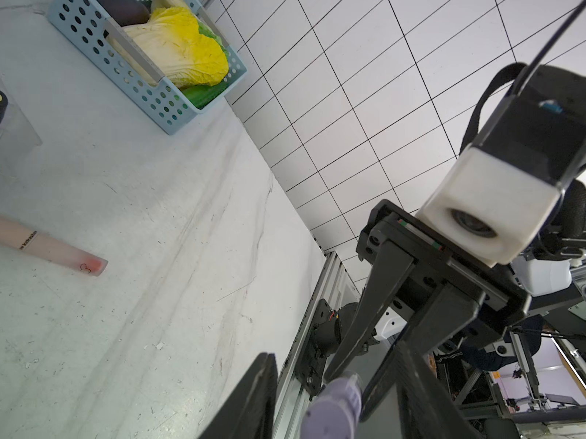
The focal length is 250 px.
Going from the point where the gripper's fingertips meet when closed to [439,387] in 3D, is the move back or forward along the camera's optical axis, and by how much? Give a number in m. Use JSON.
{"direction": "back", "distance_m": 0.026}

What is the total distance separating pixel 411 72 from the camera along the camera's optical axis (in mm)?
537

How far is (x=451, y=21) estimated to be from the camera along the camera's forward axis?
480 mm

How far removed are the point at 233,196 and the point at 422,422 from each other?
0.50 m

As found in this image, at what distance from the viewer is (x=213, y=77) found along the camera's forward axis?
507 millimetres

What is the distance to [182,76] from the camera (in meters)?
0.45

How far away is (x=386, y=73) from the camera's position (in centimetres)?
55.6

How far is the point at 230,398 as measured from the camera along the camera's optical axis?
0.07m

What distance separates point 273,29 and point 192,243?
52.2 centimetres

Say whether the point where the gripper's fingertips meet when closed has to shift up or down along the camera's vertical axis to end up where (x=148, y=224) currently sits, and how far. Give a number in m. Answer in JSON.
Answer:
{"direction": "up", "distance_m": 0.045}

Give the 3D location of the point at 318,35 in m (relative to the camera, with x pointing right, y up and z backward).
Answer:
(0.062, 0.407, -0.581)

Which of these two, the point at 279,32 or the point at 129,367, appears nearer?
the point at 129,367

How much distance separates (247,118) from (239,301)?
19.40 inches

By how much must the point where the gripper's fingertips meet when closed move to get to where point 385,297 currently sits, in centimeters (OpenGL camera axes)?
(4.4, 0.7, -4.8)

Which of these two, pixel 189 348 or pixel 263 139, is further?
pixel 263 139

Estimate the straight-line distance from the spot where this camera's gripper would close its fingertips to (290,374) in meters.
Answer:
0.42

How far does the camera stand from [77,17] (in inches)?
14.48

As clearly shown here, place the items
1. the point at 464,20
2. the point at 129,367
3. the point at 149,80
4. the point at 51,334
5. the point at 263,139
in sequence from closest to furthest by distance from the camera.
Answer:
the point at 51,334, the point at 129,367, the point at 149,80, the point at 464,20, the point at 263,139

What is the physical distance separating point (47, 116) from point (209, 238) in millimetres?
234

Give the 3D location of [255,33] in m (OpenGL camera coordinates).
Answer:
(-0.090, 0.433, -0.631)

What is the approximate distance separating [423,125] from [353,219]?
296 mm

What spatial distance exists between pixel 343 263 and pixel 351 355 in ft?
2.17

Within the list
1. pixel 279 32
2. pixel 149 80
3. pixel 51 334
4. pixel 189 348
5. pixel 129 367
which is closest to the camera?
pixel 51 334

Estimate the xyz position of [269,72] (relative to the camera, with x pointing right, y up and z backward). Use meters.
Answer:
(-0.057, 0.357, -0.653)

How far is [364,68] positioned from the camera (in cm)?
57.0

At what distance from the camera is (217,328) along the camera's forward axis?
0.39 m

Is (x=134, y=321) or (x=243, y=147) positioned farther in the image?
(x=243, y=147)
